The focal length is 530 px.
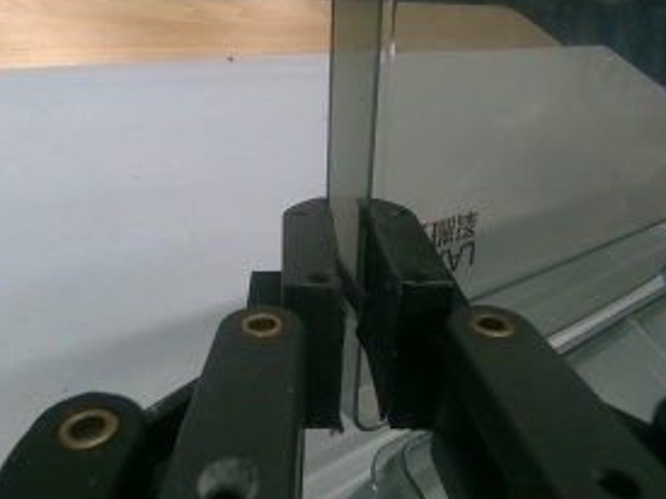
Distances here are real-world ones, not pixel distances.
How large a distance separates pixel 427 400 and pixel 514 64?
0.119 m

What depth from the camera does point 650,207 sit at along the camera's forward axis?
228 millimetres

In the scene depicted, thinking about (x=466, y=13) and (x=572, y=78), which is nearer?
(x=466, y=13)

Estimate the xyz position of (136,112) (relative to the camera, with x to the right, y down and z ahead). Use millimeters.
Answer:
(-79, -55, 205)

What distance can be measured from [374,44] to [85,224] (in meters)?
0.113

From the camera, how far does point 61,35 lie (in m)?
0.254

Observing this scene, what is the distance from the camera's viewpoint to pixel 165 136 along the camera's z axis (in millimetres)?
202

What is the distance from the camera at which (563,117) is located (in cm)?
18.4

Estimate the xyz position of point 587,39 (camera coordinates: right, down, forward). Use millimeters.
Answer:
(83, -69, 177)

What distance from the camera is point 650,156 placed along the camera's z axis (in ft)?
0.714

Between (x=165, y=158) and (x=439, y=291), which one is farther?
(x=165, y=158)

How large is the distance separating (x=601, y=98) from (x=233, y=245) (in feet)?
0.458

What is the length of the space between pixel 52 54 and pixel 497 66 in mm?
208

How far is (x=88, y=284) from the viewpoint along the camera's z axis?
0.488 feet

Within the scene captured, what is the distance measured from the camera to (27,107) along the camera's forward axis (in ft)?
0.603

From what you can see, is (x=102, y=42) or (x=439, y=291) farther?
(x=102, y=42)

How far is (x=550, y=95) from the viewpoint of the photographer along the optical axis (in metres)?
0.176
